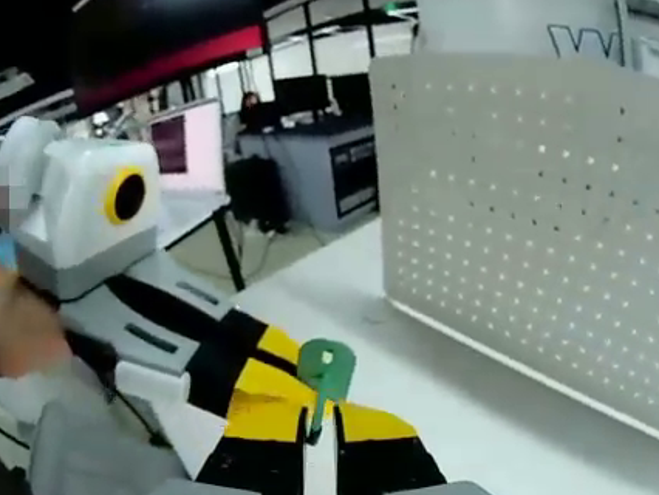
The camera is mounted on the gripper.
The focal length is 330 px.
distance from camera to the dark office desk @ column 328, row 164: 2298 mm
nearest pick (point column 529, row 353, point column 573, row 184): point column 573, row 184
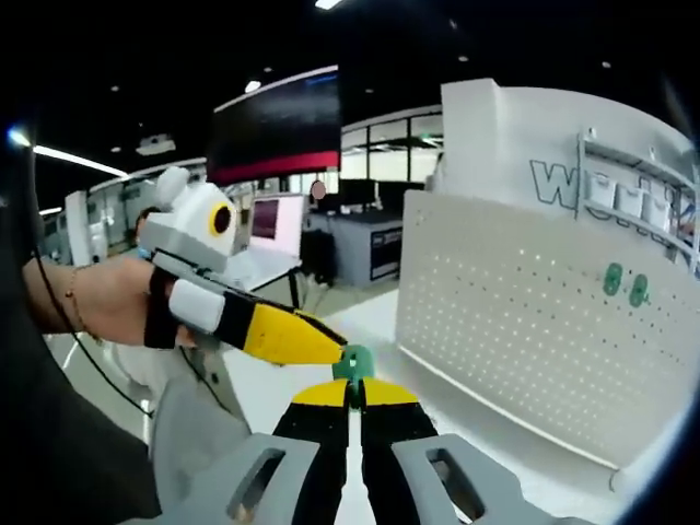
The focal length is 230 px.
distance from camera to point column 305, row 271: 2923 mm
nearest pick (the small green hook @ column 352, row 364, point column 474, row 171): the small green hook @ column 352, row 364
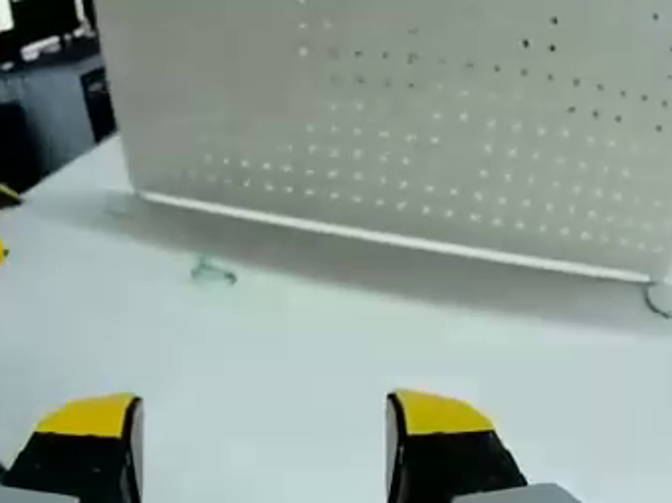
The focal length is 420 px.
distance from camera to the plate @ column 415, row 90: 360 mm
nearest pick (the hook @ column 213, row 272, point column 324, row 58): point column 324, row 58
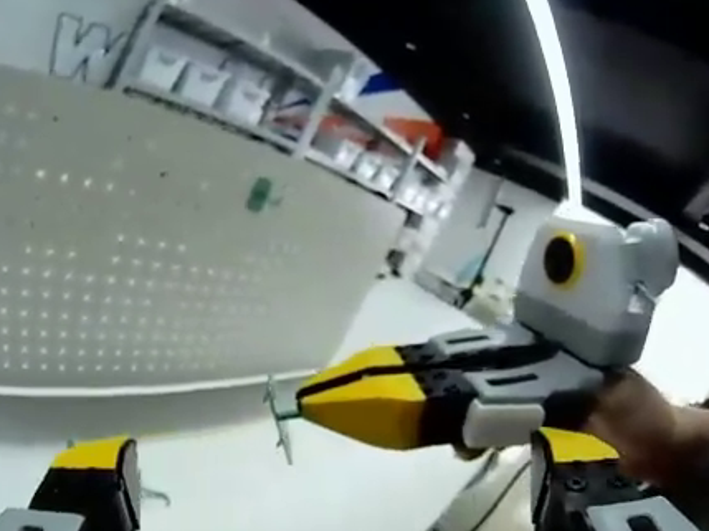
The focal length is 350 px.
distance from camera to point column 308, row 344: 631 mm
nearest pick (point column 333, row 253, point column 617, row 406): point column 617, row 406
